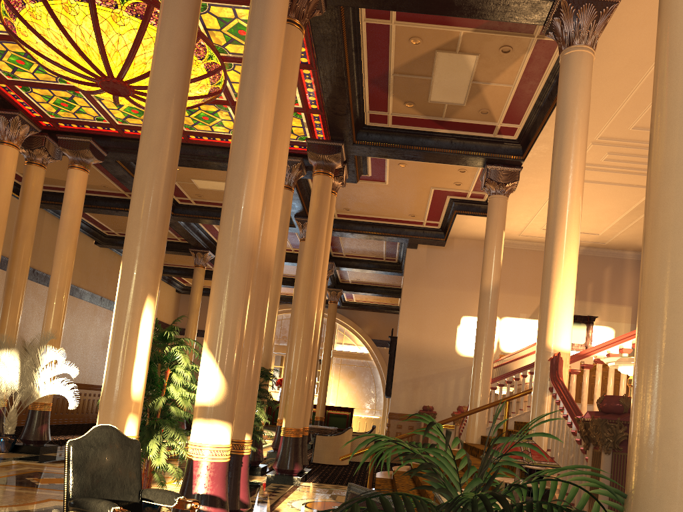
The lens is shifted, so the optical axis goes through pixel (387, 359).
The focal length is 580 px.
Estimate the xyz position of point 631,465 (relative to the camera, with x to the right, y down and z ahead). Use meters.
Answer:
(0.74, 0.32, 1.74)

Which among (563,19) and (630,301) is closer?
(563,19)

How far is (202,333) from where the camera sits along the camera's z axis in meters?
27.1

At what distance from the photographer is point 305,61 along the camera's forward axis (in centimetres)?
827

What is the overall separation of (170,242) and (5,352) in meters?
9.52

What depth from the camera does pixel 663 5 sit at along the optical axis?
1868mm

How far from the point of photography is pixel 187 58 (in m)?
5.35

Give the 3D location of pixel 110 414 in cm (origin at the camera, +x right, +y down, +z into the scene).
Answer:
(-236, 47, 495)

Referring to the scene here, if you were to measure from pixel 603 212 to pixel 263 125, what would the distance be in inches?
397

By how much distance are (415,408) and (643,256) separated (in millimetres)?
13977

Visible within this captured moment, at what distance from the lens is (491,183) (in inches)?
411

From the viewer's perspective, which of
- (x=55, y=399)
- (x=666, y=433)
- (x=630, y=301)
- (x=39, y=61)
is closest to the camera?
(x=666, y=433)

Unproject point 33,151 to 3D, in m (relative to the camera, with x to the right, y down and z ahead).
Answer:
(-6.69, -3.90, 10.87)

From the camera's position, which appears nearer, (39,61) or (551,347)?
(551,347)

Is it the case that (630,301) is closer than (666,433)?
No

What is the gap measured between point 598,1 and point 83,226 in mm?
16243

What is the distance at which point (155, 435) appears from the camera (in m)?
5.60

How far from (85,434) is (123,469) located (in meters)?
0.33

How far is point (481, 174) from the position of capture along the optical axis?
10.8m

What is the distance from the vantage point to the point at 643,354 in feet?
5.73

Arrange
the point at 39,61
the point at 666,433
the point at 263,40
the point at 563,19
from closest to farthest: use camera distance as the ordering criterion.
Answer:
the point at 666,433 → the point at 263,40 → the point at 563,19 → the point at 39,61

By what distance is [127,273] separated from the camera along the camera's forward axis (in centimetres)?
507

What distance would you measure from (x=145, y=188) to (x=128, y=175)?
8.60 meters
